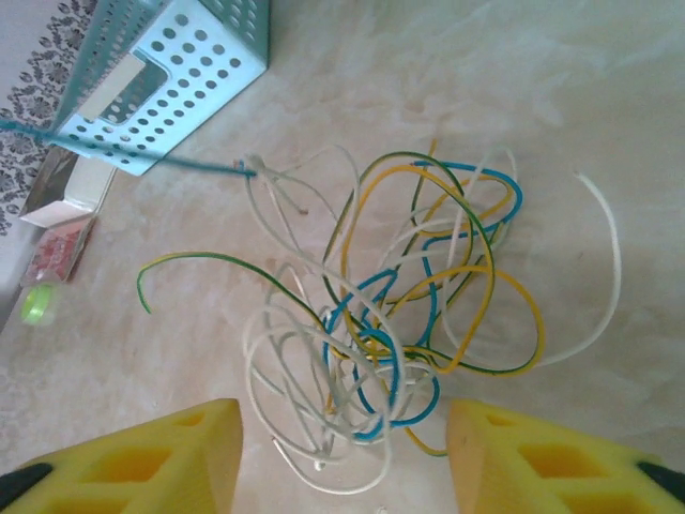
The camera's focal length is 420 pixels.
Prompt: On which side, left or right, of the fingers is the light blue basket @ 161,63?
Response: Left

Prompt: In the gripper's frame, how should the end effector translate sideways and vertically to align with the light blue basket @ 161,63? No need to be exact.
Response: Left 5 inches, up 3 inches

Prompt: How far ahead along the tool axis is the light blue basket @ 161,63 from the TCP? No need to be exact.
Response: 11 inches

